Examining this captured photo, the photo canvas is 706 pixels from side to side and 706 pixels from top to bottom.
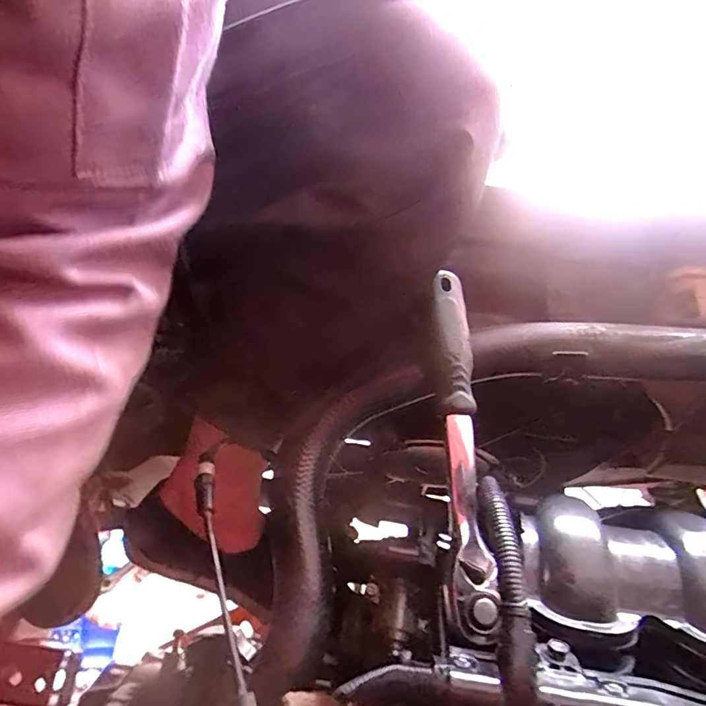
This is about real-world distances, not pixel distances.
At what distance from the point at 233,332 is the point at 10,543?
26.6 centimetres

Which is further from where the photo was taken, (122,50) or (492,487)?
(492,487)

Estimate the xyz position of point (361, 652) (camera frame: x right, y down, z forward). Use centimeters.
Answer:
(0.7, 23.1, 39.4)

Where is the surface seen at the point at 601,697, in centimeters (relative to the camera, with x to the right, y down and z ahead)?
(12.8, 17.7, 26.3)

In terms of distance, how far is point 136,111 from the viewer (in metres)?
0.178

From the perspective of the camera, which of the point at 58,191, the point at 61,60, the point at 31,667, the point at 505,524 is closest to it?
the point at 61,60

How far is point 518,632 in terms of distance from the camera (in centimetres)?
26.9

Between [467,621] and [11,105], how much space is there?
342mm

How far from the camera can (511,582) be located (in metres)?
0.285

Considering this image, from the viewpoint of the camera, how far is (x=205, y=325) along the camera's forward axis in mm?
441

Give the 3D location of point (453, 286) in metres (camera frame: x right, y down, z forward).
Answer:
(0.074, -0.049, 0.375)

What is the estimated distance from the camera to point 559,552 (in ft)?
1.082

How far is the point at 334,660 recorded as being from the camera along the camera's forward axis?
0.397 metres

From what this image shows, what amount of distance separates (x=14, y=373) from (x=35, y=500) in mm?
51

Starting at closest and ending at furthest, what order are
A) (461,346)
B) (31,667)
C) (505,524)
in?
(505,524) → (461,346) → (31,667)

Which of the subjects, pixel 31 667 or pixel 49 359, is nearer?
pixel 49 359

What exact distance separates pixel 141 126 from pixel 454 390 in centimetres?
24.7

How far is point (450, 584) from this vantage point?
1.089ft

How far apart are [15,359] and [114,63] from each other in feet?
0.357

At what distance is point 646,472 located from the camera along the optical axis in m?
0.634

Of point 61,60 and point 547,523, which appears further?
point 547,523

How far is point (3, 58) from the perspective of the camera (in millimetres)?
147

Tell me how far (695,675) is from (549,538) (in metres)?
0.101
